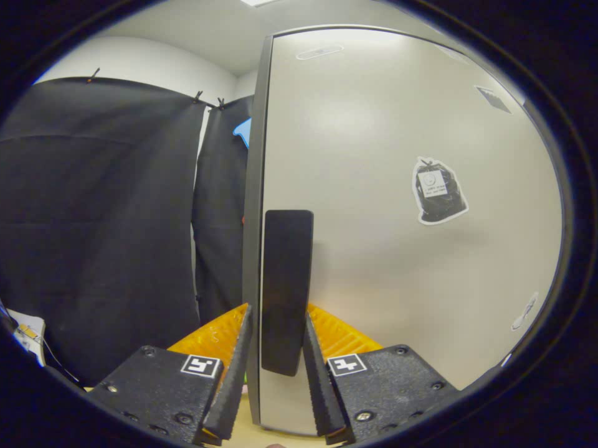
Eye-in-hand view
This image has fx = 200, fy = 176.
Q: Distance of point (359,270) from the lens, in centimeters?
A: It's about 12.6 cm away.
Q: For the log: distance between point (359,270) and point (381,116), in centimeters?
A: The distance is about 12.9 cm.
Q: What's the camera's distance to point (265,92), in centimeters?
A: Point (265,92) sits about 15.8 cm away.
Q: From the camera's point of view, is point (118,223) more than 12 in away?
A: yes
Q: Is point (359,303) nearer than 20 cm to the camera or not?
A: yes
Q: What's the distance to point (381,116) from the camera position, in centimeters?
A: Around 12.4 cm.
